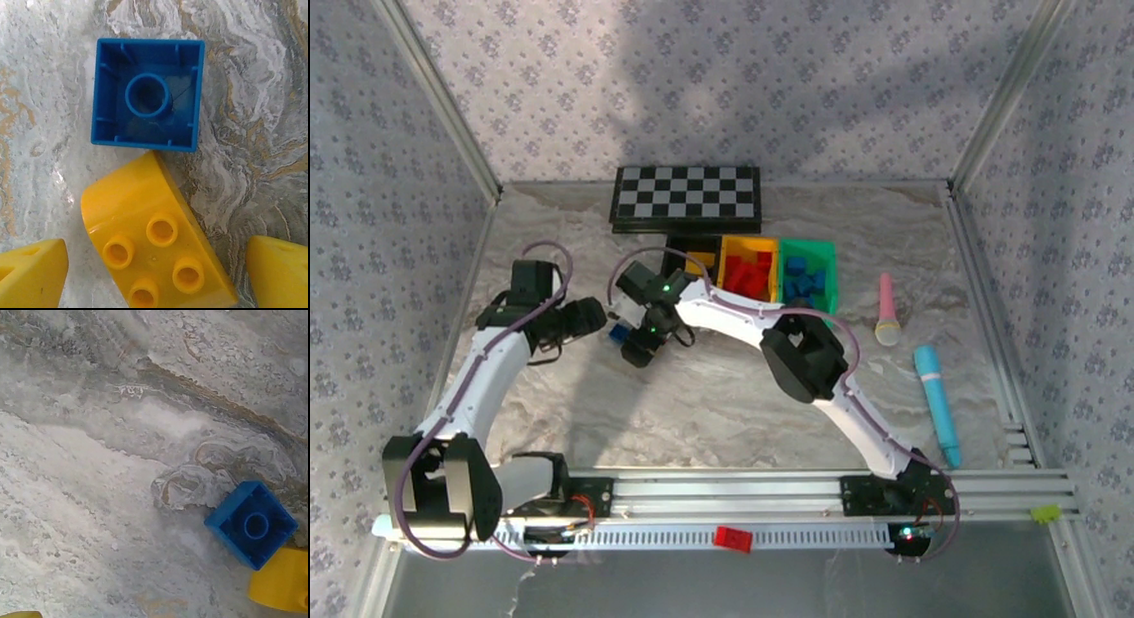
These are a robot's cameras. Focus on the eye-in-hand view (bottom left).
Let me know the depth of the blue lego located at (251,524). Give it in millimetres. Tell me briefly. The estimated depth of the blue lego located at (251,524) from the camera is 190 mm.
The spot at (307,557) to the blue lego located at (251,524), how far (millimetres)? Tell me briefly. distance from the spot at (307,557) to the blue lego located at (251,524) is roughly 35 mm
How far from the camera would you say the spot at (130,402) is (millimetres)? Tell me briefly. The distance between the lens and the spot at (130,402) is 198 mm.
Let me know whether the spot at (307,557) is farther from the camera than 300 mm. No
